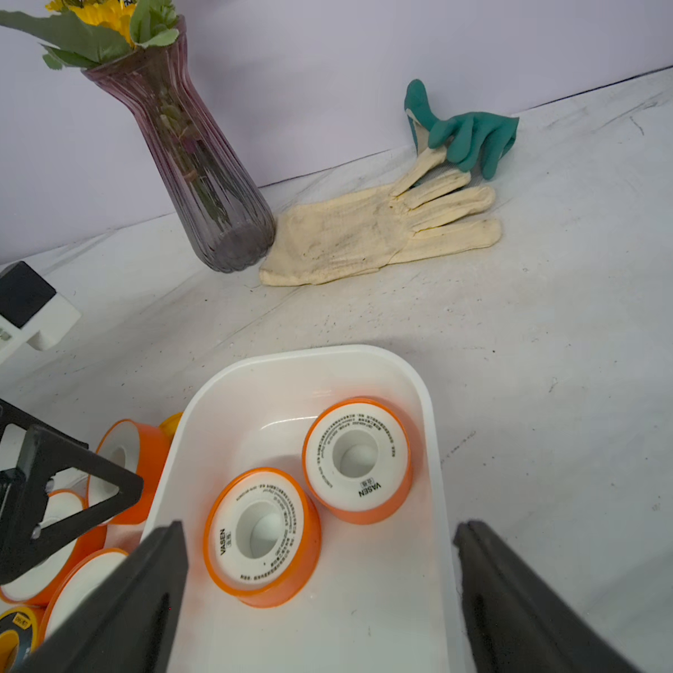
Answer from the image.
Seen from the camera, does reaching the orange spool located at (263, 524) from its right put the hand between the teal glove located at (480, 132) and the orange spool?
yes

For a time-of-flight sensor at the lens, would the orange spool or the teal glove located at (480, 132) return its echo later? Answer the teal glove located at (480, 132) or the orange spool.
the teal glove

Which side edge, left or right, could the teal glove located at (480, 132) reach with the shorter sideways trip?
right

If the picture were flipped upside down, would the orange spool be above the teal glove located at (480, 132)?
yes

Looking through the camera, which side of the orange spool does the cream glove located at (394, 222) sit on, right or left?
right

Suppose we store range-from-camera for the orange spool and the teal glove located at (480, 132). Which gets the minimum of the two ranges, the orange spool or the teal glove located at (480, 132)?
the orange spool

